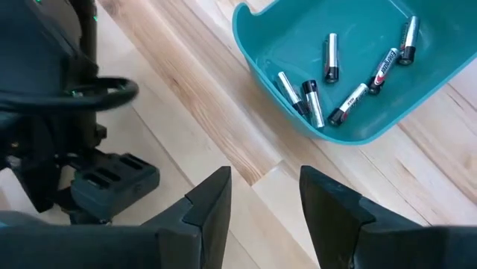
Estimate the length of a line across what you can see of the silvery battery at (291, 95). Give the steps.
True size ~ 4.9 cm
Endpoints: (278, 75), (303, 114)
Size in pixels = sqrt((303 - 278)**2 + (114 - 75)**2) = 46 px
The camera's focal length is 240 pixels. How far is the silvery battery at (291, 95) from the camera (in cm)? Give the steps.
Distance = focal length * true size / size in pixels = 240 * 4.9 / 46 = 25.6 cm
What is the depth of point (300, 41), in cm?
26.1
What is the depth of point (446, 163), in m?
0.236
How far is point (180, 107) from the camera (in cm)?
26.0
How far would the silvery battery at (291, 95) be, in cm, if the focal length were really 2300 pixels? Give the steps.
Distance = focal length * true size / size in pixels = 2300 * 4.9 / 46 = 245.0 cm
